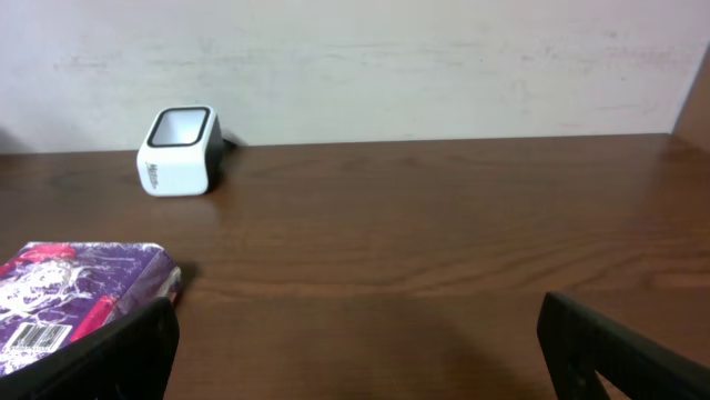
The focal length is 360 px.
> Find the gripper displacement, left-right and up-down in the camera view, that aligns it with the barcode at pixel x=38, y=338.
A: left 197 millimeters, down 101 millimeters
B: left 197 millimeters, up 101 millimeters
C: right 197 millimeters, up 101 millimeters
D: right 197 millimeters, down 101 millimeters
A
> How much farther forward along the approach axis is the barcode at pixel x=38, y=338 than the fingertips?
A: 93 millimeters
B: 142 millimeters
A
